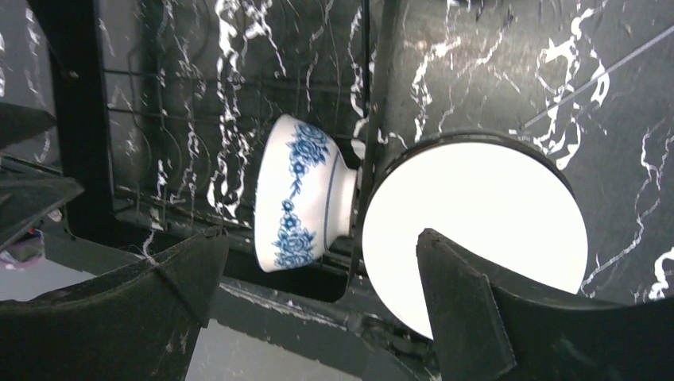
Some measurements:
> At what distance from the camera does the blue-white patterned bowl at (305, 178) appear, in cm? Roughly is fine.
22 cm
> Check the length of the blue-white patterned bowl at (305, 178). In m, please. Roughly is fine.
0.10 m
